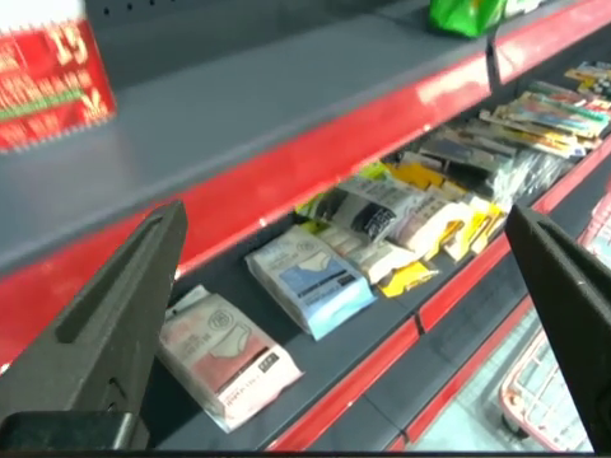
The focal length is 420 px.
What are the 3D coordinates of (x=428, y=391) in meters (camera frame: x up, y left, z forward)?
(-0.385, -0.290, 0.974)

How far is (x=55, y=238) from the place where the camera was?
0.210 meters

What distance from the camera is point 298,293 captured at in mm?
647

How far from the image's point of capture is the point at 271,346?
58.2cm

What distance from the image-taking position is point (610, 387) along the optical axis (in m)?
0.080

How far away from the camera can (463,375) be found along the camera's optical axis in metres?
1.017

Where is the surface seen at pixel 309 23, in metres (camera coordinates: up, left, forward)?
(0.221, -0.005, 0.451)

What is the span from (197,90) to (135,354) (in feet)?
0.896

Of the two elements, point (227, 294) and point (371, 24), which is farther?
point (227, 294)

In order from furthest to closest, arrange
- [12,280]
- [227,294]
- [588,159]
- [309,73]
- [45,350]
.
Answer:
[588,159]
[227,294]
[309,73]
[12,280]
[45,350]

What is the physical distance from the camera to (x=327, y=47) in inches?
15.32

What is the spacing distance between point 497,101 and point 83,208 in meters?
1.139

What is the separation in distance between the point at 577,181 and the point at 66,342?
112.2 centimetres

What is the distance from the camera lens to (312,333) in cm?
62.3

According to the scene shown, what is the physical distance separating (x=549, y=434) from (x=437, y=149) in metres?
0.686

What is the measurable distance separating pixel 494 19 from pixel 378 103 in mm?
179

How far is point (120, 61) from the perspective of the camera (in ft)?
1.263

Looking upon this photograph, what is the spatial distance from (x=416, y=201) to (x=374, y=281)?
17.0 cm

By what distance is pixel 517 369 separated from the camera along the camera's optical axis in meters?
0.988

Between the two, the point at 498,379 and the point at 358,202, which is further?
the point at 498,379

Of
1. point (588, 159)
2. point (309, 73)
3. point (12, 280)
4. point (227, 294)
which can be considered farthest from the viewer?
point (588, 159)

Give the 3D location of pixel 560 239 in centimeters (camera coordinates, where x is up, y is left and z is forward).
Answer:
(-0.3, -6.6, 10.6)

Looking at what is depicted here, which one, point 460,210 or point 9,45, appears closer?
point 9,45
